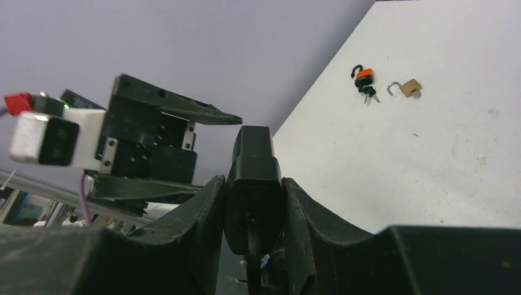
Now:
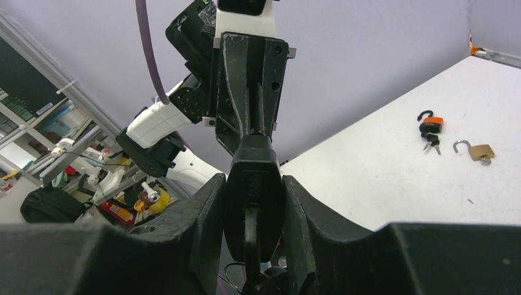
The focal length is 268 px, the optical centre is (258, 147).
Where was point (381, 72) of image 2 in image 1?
[305, 45]
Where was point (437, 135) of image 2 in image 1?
[372, 85]
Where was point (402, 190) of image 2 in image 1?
[359, 147]
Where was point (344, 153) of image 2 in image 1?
[301, 132]
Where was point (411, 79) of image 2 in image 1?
[334, 41]
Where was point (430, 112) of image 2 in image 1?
[360, 66]
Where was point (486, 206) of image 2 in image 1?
[429, 134]
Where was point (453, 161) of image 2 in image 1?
[391, 105]
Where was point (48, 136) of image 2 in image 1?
[23, 223]
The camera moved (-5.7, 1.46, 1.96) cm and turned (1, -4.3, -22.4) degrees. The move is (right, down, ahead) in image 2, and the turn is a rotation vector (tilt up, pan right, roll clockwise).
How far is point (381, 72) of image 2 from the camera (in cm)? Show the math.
In image 1: (305, 45)
Lens distortion: small
With the camera's turn undone = (305, 45) rotated by (-1, 4.3, 22.4) degrees = (360, 78)
Parallax in x = 360 − 381 = -21 px
Pixels from centre = 360 − 258 = 102 px
Depth = (focal length × move right − pixels from centre × move ahead) ÷ parallax = (268 × (-5.7) − 102 × 1.96) ÷ (-21) = (-1527.6 − 199.92) ÷ (-21) = -1727.52 ÷ (-21) = 82.3 cm
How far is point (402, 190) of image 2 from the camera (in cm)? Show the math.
In image 1: (359, 147)
Lens distortion: small
With the camera's turn undone = (359, 147) rotated by (-1, 4.3, 22.4) degrees = (373, 195)
Parallax in x = 373 − 402 = -29 px
Pixels from centre = 373 − 258 = 115 px
Depth = (focal length × move right − pixels from centre × move ahead) ÷ parallax = (268 × (-5.7) − 115 × 1.96) ÷ (-29) = (-1527.6 − 225.4) ÷ (-29) = -1753 ÷ (-29) = 60.4 cm
